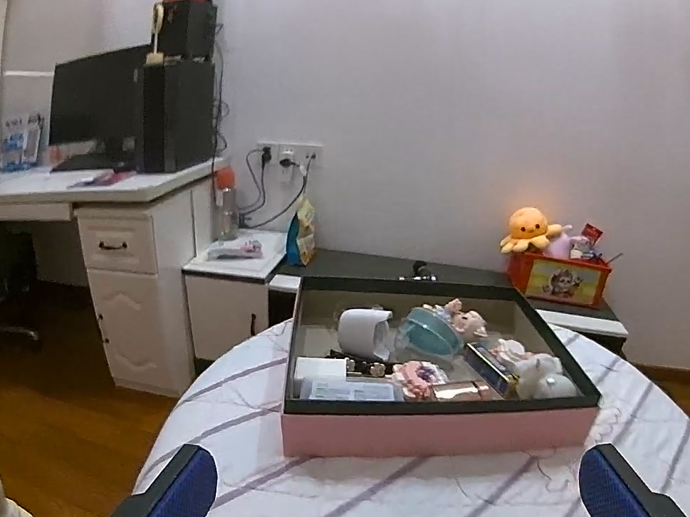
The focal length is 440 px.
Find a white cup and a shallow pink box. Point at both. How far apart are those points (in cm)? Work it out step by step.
White cup: at (364, 328), depth ≈ 44.8 cm
Shallow pink box: at (437, 431), depth ≈ 34.5 cm
Offset in the image plane ≈ 10.5 cm
Depth offset = 44.8 - 34.5 = 10.3 cm
Straight-line distance = √(offset in the image plane² + depth offset²) = √(10.5² + 10.3²) = 14.7 cm
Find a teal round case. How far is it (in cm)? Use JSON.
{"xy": [430, 337], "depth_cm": 44.6}
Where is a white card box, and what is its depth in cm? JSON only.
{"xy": [319, 369], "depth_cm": 40.5}
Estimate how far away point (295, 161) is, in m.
1.457
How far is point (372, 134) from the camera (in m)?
1.410
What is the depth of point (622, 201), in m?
1.437
